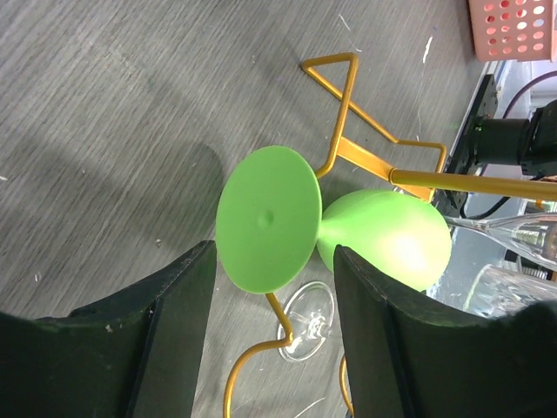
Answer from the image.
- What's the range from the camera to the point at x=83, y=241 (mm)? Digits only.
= 152
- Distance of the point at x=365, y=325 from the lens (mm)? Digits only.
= 97
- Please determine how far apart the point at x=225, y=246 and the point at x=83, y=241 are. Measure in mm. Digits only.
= 63
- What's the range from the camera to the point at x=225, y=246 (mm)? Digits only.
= 163
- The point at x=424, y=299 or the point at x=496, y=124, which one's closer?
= point at x=424, y=299
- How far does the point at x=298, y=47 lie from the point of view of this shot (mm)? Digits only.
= 226
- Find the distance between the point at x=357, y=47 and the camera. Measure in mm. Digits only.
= 271
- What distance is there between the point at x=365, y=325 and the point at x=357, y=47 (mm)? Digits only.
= 242
